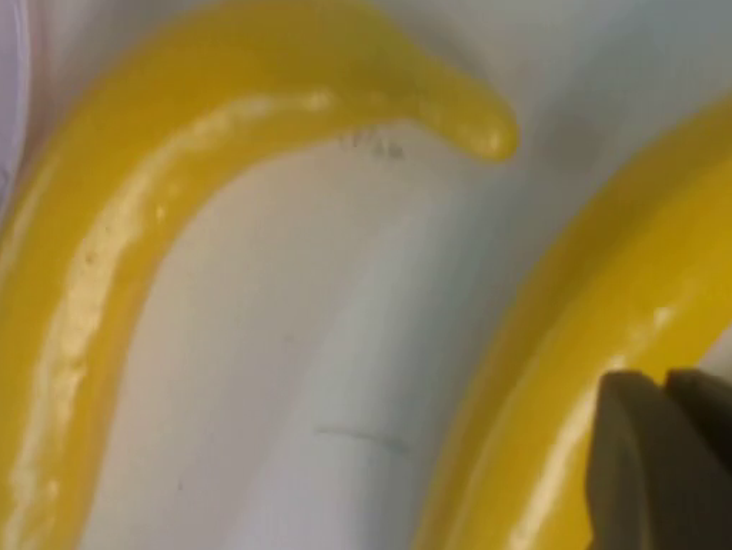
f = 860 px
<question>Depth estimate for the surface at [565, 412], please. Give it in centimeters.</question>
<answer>Approximately 17.5 cm</answer>
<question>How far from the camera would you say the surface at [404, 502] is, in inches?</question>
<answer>Approximately 8.7 in</answer>
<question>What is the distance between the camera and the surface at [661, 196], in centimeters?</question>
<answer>Approximately 16.8 cm</answer>
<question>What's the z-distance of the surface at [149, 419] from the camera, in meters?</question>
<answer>Approximately 0.228 m</answer>
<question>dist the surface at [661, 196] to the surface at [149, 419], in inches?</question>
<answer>Approximately 5.5 in</answer>
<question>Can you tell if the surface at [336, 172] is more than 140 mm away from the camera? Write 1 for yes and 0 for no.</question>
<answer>1</answer>
